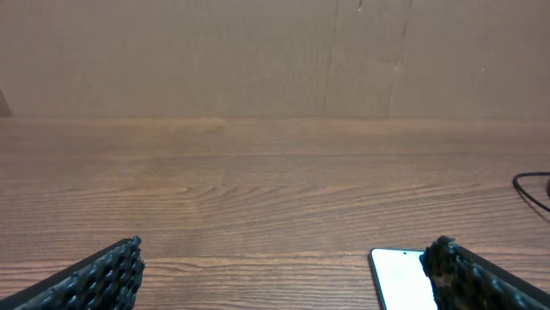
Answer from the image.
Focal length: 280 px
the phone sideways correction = right by 12.5 centimetres
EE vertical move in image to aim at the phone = down
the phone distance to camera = 27.4 centimetres
